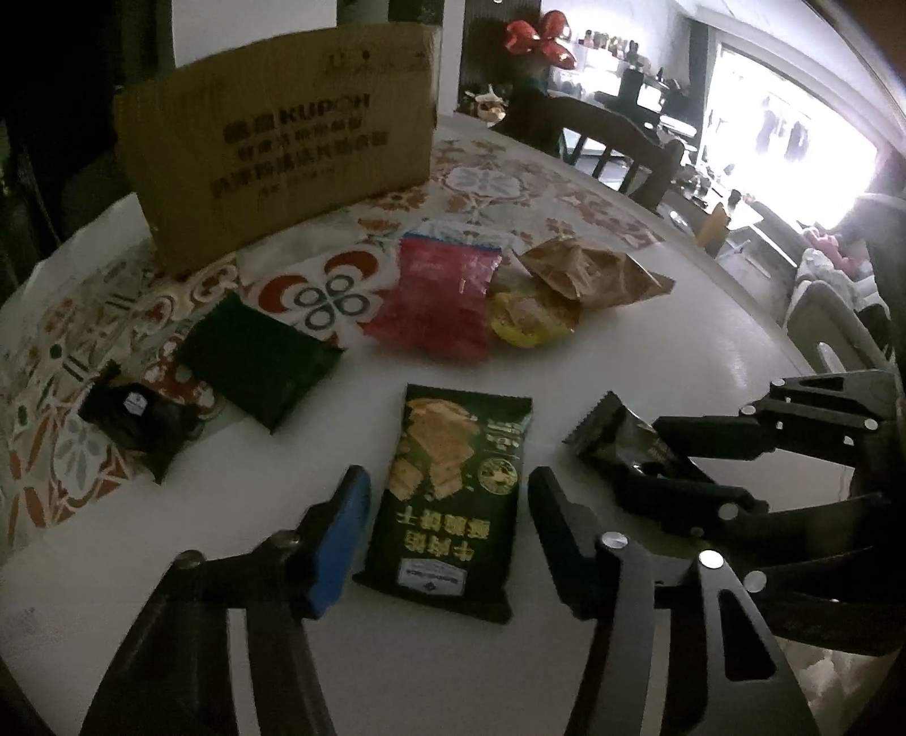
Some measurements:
[request] Is the green cracker packet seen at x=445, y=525 positioned on the right or on the left of the cardboard box seen at x=262, y=136, as seen in the image?
(A) left (B) right
[reply] B
[request] In this gripper camera view, is the green cracker packet too wide to fit between fingers that open to 3 cm?
(A) No (B) Yes
[reply] B
[request] Image-space vertical direction of the green cracker packet relative to the cardboard box seen at x=262, y=136: up or down?
(A) up (B) down
[reply] B
